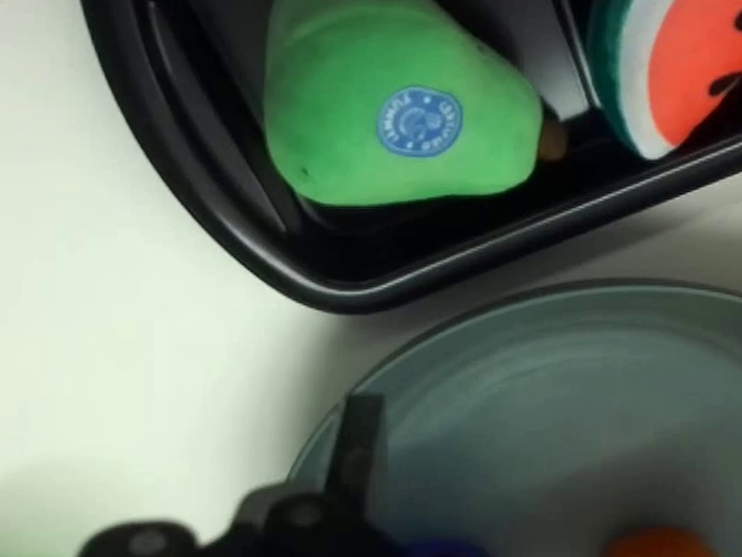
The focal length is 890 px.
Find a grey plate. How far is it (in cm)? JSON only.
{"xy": [627, 404], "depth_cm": 34.9}
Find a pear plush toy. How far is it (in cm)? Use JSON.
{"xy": [400, 112], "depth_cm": 21.9}
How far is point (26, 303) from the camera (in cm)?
32.0
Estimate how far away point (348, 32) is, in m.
0.22
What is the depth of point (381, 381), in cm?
30.7
